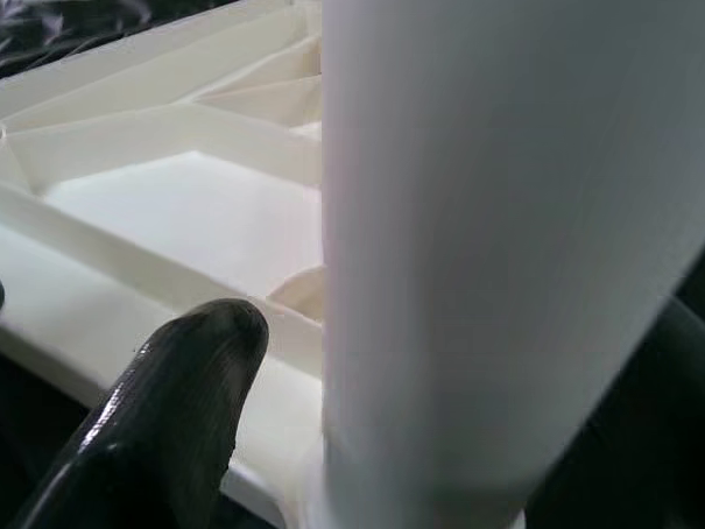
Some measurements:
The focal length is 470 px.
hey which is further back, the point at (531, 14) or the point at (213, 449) point at (213, 449)
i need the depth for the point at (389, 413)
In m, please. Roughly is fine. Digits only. 0.06
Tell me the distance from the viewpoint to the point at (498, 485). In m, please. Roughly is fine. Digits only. 0.06
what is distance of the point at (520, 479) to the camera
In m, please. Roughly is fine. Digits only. 0.06
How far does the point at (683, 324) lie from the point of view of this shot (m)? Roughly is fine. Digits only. 0.06
